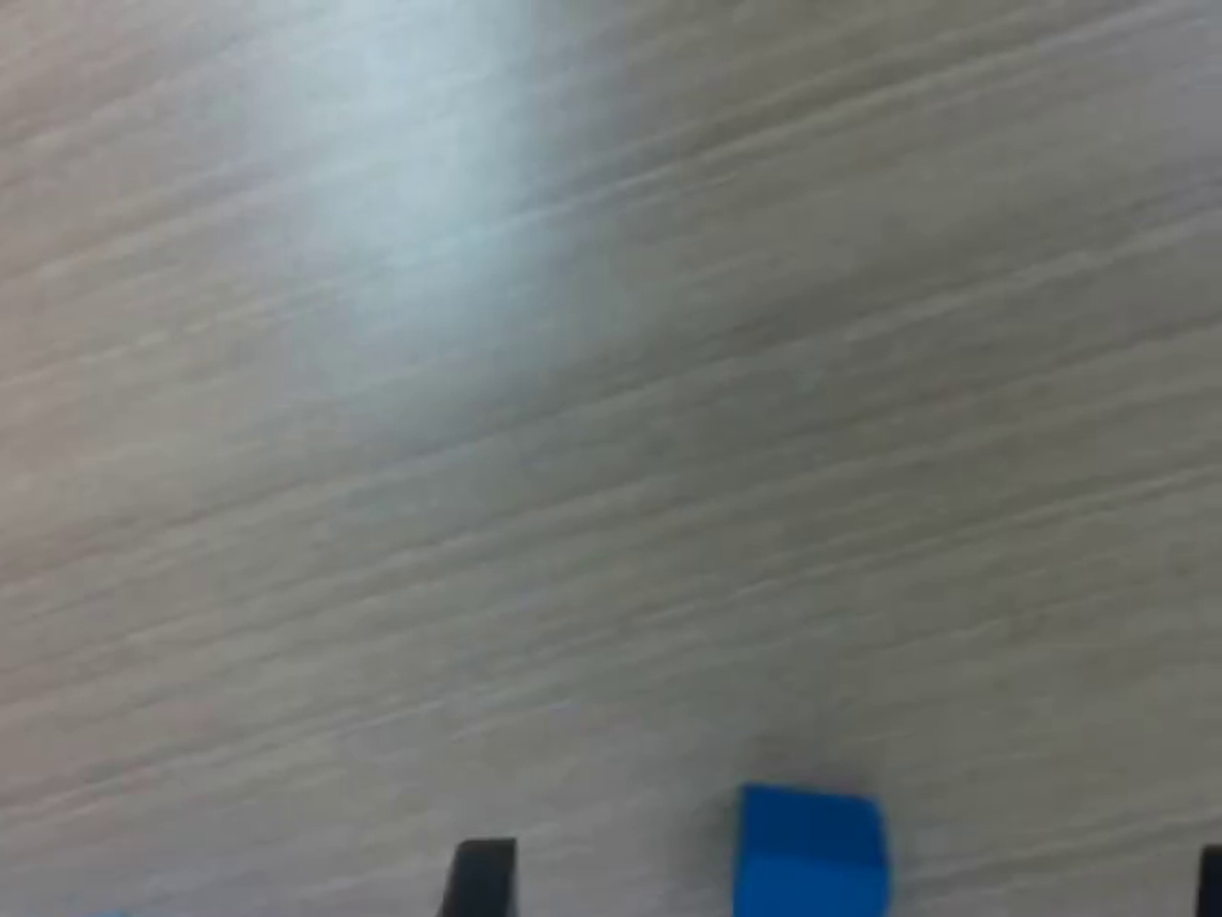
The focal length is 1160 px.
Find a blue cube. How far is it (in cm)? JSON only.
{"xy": [812, 849], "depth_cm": 20.3}
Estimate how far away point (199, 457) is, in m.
0.231
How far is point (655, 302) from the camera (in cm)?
21.4
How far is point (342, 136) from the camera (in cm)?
21.7
